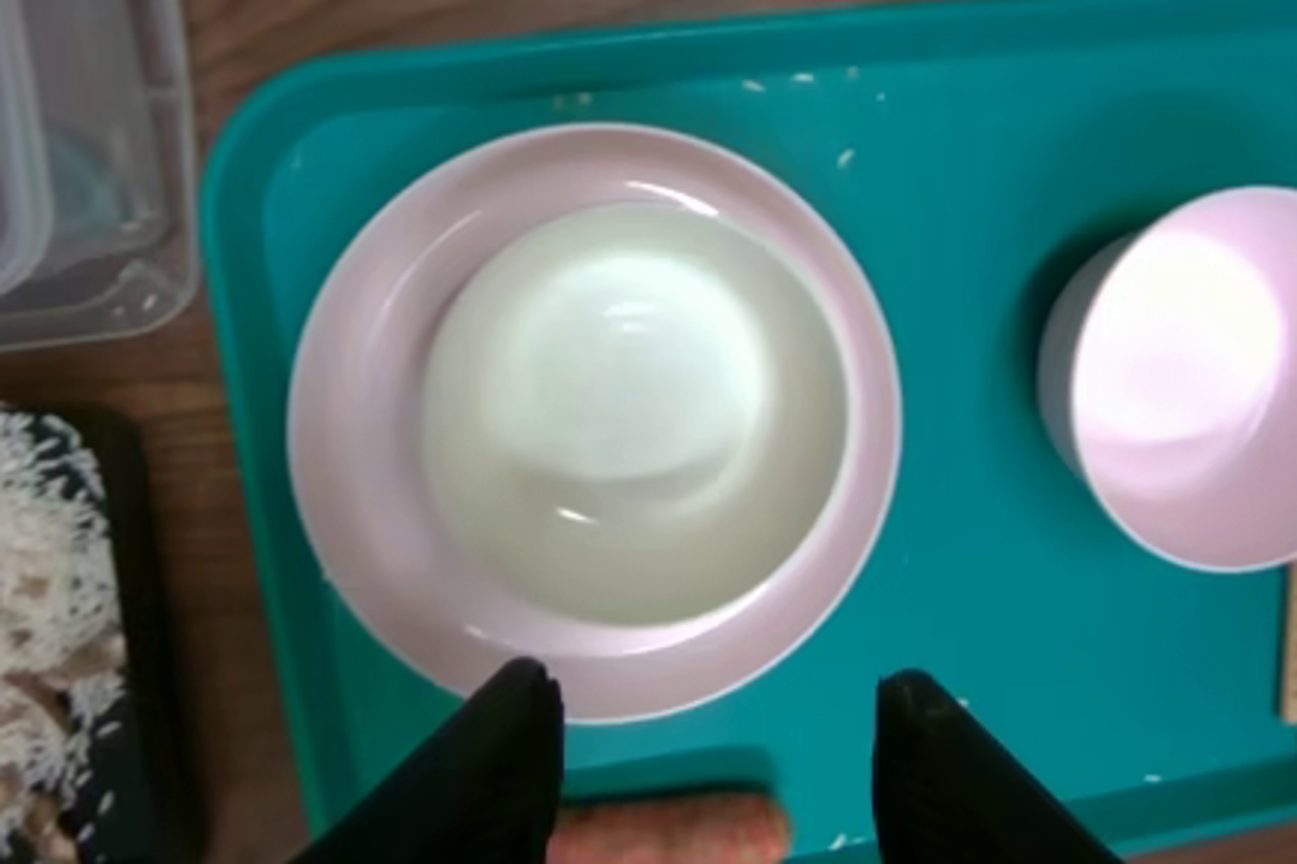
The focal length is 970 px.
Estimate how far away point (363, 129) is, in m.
0.294
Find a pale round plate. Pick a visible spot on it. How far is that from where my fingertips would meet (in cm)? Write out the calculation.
Where the fingertips would meet: pixel (711, 709), depth ≈ 9.5 cm
Pale round plate: pixel (437, 607), depth ≈ 30.2 cm
Ahead = object depth - fingertip depth = 30.2 - 9.5 = 20.7 cm
Right of the fingertips ≈ -8.8 cm
Down from the fingertips ≈ 4.1 cm
Straight-line distance = √(ahead² + right² + down²) = √(20.7² + (-8.8)² + 4.1²) = 22.9 cm
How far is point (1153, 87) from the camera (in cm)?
33.1
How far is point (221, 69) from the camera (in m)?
0.289
